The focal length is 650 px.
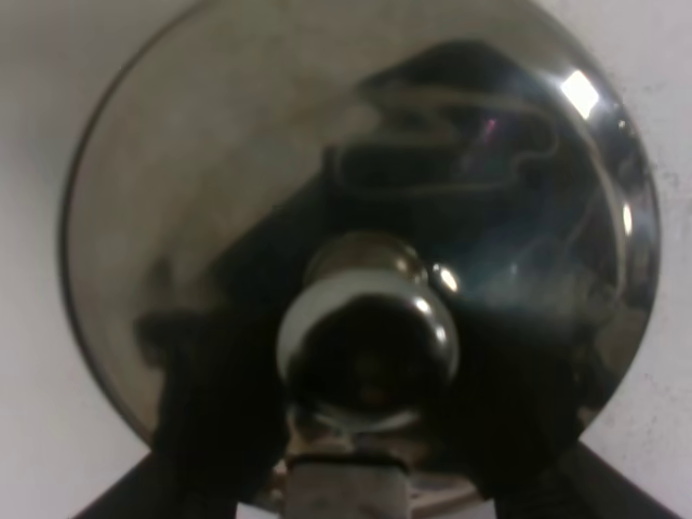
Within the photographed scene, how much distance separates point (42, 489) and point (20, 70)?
116mm

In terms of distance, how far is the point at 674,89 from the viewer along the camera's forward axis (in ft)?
0.535

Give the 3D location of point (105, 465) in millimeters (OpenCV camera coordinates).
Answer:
(-70, 58, 188)

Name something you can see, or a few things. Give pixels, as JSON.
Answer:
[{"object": "loop handle", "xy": [369, 348]}]

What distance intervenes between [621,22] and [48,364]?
0.173 meters

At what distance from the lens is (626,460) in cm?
19.0

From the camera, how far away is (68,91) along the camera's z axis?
0.165m

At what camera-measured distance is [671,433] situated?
0.616ft

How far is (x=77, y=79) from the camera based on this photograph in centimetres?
16.4

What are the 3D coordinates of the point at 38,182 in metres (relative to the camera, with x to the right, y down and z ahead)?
(-0.080, -0.021, 0.170)

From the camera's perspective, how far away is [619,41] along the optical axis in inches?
6.34

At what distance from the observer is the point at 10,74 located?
165 mm

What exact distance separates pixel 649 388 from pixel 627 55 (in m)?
0.090

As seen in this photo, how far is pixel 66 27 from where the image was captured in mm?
162

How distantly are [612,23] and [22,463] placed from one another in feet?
0.649
